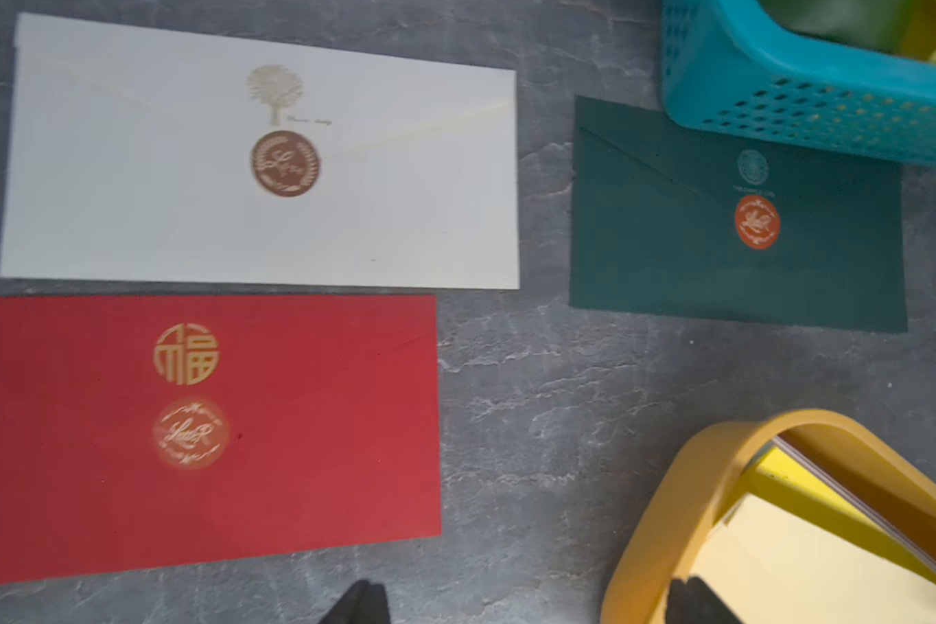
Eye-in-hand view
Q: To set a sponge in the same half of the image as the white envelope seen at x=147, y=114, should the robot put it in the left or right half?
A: left
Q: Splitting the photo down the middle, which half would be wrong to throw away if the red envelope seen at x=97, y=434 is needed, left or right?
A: left
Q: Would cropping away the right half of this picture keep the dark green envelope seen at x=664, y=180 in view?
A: no
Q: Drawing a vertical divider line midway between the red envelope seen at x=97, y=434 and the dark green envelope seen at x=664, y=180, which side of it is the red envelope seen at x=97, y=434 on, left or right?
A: left
